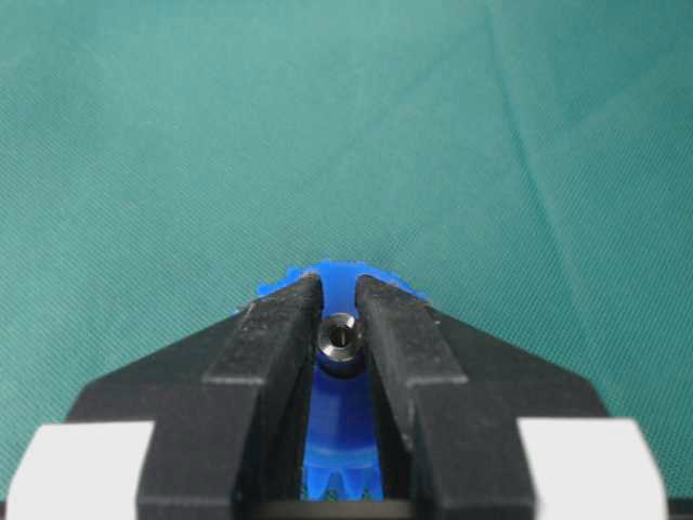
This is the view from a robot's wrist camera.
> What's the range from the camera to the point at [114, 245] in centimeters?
22.6 centimetres
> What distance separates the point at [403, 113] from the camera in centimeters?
25.9 centimetres
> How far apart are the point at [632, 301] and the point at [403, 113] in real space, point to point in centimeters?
10.4 centimetres
